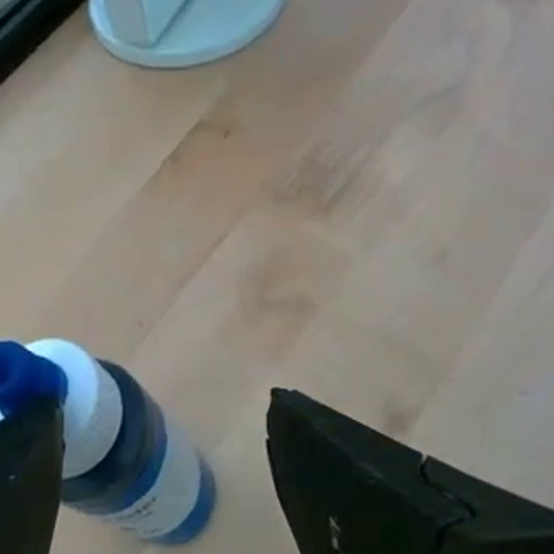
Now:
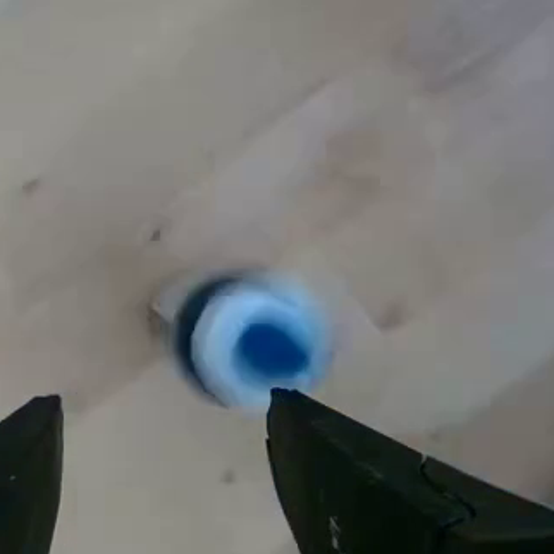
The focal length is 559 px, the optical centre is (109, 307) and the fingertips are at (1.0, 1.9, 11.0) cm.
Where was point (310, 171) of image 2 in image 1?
[238, 310]
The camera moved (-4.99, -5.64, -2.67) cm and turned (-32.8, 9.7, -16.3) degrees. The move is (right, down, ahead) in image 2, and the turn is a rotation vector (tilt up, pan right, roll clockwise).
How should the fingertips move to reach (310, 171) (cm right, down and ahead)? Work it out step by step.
In image 1: (238, 310)
Lens distortion: small
With the camera's turn undone = (238, 310) rotated by (32.8, -9.7, 16.3) degrees = (196, -9)
Shift in y = -9 − 171 = -180 px
Pixels from centre = -9 − 307 = -316 px
Depth = (focal length × move down − pixels from centre × move ahead) ÷ shift = (559 × (-5.64) − (-316) × (-2.67)) ÷ (-180) = (-3152.76 − 843.72) ÷ (-180) = -3996.48 ÷ (-180) = 22.2 cm
Right of the camera = (x − centre x) × depth ÷ focal length = (310 − 109) × 22.2 ÷ 559 = 8.0 cm
Down from the camera = (y − centre y) × depth ÷ focal length = (171 − 307) × 22.2 ÷ 559 = -5.4 cm
Offset = (right, down, depth) − fingertips = (8.0, -5.4, 22.2) − (1.0, 1.9, 11.0) = (7.0, -7.3, 11.2) cm
Between the fingers? no
